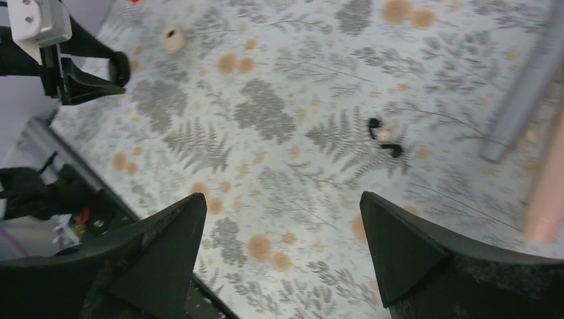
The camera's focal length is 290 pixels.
- How far away from the viewer does the pale-pink cylinder located at <549, 179> sit? Answer in a sentence.
- Measured from the camera, the pale-pink cylinder located at <549, 179> is 12.1in away.
- How far away from the viewer does the spot at pixel <211, 264> sit? Answer in a sentence.
- Measured from the camera, the spot at pixel <211, 264> is 18.9in away.
- How far away from the viewer does the spot at pixel <273, 119> sit? Answer in a sentence.
- Measured from the camera, the spot at pixel <273, 119> is 18.5in away.
- How far away from the viewer does the grey cylinder located at <525, 86> sit? Answer in a sentence.
- Measured from the camera, the grey cylinder located at <525, 86> is 12.9in away.
